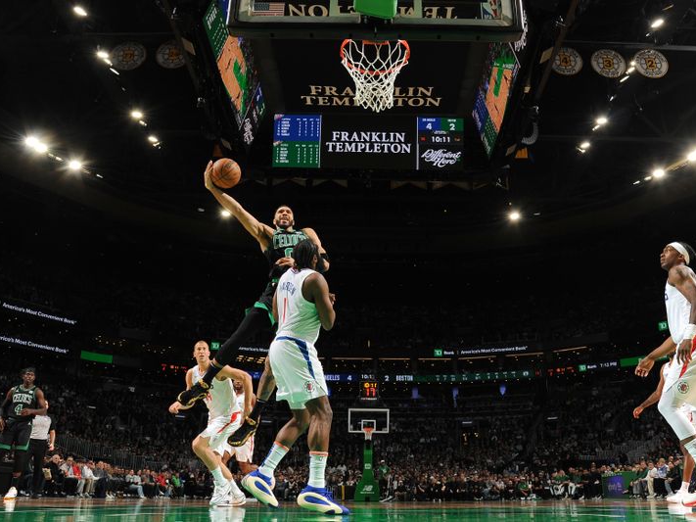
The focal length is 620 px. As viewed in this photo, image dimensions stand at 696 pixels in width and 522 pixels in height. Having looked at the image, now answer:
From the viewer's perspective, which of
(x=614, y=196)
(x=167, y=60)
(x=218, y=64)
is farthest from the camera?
(x=614, y=196)

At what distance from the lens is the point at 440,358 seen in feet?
120

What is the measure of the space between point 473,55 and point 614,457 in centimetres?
2095

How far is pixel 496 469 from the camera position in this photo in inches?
1187

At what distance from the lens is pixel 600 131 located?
61.2 ft

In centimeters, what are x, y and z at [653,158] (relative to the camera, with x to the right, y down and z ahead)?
(1135, -382, 2271)

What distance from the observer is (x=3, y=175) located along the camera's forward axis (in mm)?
24544

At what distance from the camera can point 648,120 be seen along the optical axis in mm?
18160

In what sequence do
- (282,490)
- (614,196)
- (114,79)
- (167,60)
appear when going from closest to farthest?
(167,60), (114,79), (282,490), (614,196)

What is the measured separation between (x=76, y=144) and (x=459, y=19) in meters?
18.4

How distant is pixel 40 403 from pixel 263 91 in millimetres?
7584

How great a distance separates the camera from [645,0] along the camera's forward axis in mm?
13537

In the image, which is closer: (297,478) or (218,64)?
(218,64)

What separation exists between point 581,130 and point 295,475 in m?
16.7

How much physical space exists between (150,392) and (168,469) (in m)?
9.28

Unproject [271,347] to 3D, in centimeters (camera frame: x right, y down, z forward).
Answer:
(-59, 67, 482)

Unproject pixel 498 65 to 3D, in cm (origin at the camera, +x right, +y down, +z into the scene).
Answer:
(291, -377, 1185)

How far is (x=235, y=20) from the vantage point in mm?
6818

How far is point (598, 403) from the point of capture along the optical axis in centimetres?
3215

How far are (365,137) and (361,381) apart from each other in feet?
32.5

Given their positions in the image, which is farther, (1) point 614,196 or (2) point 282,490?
(1) point 614,196

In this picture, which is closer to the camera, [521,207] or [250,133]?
[250,133]

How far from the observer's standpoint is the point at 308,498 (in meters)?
4.39
